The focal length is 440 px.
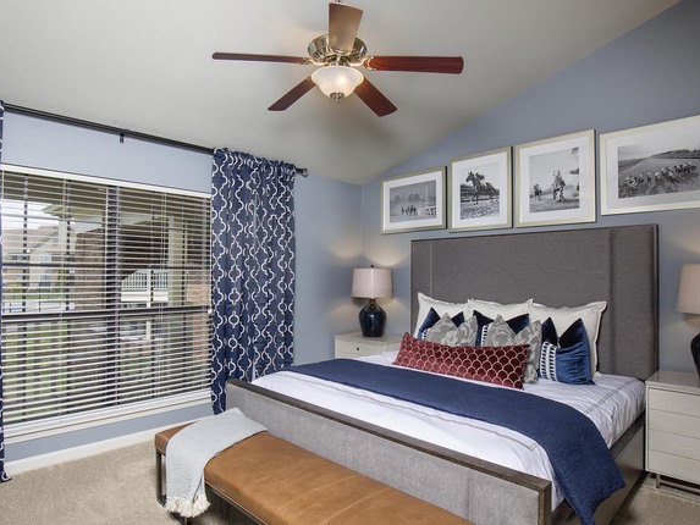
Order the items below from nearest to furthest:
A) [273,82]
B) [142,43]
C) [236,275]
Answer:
[142,43] → [273,82] → [236,275]

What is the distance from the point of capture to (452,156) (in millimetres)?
4271

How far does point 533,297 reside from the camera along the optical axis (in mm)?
3611

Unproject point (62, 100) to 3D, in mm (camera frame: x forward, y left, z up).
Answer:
(2755, 1889, 1064)

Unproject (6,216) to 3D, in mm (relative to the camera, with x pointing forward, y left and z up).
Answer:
(2689, 2224, 297)

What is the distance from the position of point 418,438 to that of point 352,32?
1.80 meters

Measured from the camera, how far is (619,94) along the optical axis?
3.37 m

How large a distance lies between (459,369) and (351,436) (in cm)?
105

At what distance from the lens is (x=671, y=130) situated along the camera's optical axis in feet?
10.3

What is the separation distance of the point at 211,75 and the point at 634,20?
2.99m

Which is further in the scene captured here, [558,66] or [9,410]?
[558,66]

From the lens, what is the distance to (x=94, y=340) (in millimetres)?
3055

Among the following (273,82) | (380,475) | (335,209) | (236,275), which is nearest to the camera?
(380,475)

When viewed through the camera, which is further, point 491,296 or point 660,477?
point 491,296

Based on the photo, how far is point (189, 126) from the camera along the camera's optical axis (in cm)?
337

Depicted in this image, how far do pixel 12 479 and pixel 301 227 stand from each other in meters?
2.99

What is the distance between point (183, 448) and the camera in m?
2.10

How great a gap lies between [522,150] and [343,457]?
293 cm

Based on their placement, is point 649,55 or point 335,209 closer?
point 649,55

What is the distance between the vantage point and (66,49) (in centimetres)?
243

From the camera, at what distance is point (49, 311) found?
285 centimetres

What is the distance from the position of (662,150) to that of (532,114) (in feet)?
3.26

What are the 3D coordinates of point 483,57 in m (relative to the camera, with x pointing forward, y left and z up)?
(3.25, -0.96, 1.48)
